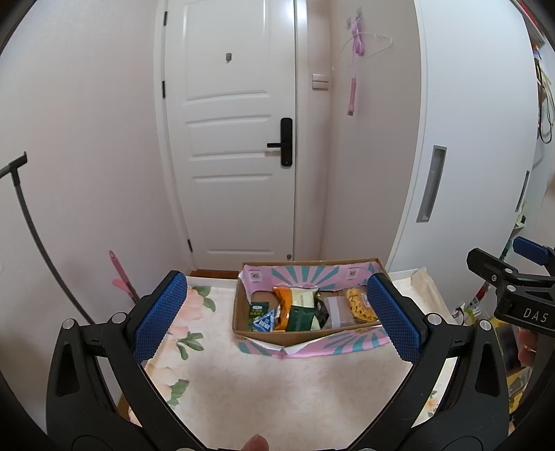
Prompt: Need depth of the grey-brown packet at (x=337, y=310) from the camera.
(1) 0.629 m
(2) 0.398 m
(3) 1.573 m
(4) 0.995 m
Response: (2)

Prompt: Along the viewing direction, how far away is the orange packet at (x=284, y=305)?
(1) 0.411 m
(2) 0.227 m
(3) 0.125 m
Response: (1)

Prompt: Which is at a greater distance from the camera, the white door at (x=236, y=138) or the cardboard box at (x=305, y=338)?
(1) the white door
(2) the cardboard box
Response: (1)

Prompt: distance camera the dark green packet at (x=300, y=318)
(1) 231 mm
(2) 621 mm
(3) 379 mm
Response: (3)

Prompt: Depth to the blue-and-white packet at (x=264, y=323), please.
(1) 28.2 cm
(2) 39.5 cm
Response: (2)

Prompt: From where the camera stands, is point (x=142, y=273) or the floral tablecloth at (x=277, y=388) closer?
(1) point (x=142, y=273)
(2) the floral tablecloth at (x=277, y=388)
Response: (2)

